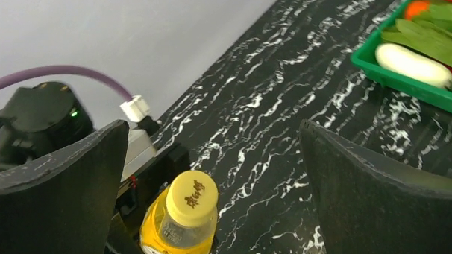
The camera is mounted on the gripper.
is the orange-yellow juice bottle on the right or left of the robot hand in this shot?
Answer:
left
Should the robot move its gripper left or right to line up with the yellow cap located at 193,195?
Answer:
left
